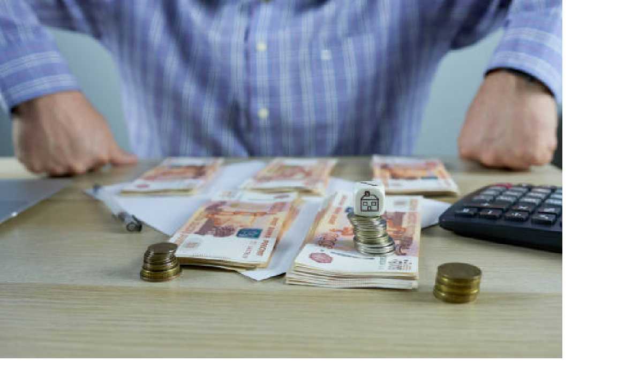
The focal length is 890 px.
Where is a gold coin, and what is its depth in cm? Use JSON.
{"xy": [457, 289], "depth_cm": 45.7}
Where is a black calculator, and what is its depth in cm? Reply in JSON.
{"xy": [510, 215], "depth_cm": 54.2}
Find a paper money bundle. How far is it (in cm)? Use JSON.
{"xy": [348, 262], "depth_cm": 49.4}
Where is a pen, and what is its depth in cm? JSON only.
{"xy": [117, 210], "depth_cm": 61.4}
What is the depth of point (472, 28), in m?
0.95
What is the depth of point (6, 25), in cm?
82.8
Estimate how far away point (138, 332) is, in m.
0.44
